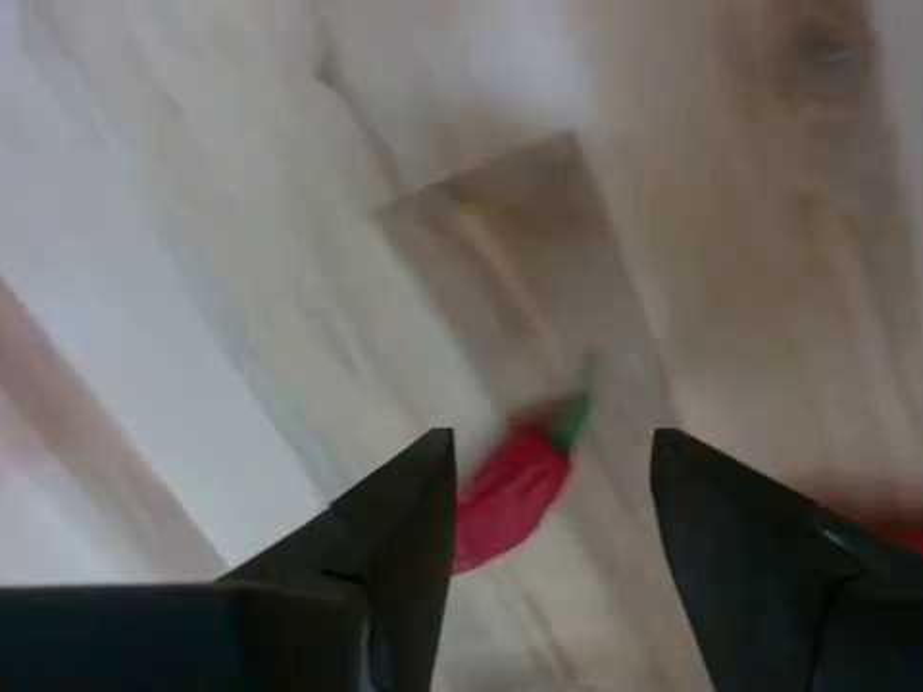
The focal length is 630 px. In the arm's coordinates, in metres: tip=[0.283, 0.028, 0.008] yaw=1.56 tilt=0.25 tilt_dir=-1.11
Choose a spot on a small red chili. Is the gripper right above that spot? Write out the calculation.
Small red chili: at (510, 493)
Where the gripper would land: (567, 407)
Error right in the picture: about -0.010 m
Error up in the picture: about -0.017 m
Picture right, in the arm's axes = (cos(yaw), sin(yaw)) = (cos(1.56), sin(1.56)) = (0.011, 1.000)
Picture up, in the arm's axes = (-sin(yaw), cos(yaw)) = (-1.000, 0.011)
Move = error right * picture right + error up * picture up = -0.010 * (0.011, 1.000) + (-0.017) * (-1.000, 0.011) = (0.017, -0.010) m
New position = tip + move = (0.283, 0.028) + (0.017, -0.010) = (0.300, 0.018) m
Distance to move = sqrt(0.017^2 + (-0.010)^2) = 0.01972 m
Lined up (within 0.02 m)? 0.01972 < 0.02, so yes
